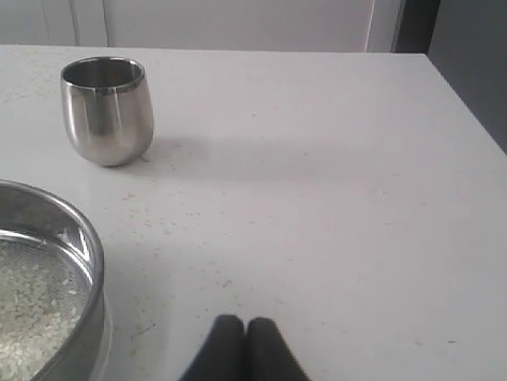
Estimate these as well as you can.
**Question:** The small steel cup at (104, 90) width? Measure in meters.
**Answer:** Around 0.071 meters across.

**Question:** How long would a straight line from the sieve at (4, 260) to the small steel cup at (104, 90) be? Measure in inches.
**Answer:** That's roughly 6.0 inches.

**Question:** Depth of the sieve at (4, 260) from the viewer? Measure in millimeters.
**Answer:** The depth is 371 millimeters.

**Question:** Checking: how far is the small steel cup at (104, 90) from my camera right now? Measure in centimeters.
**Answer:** Maybe 42.5 centimeters.

